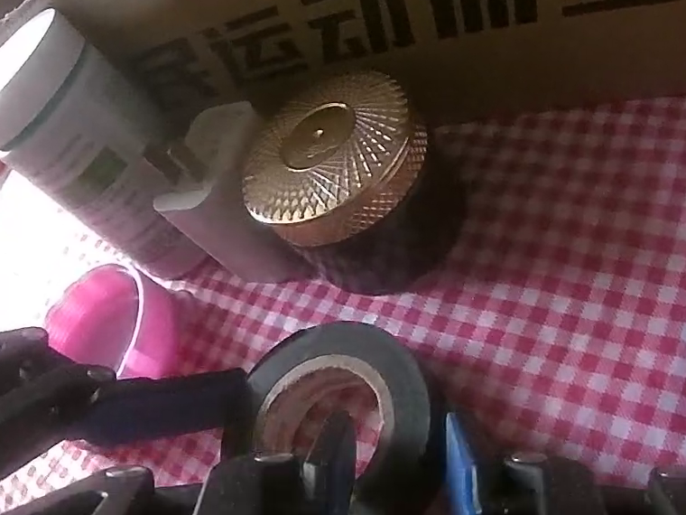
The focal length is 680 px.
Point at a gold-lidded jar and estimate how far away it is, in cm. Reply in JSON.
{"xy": [348, 174], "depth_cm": 17.0}
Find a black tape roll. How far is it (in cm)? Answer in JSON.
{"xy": [398, 484], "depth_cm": 13.5}
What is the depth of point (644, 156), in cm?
17.9
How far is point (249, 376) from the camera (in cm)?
16.9
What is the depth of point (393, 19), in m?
0.18
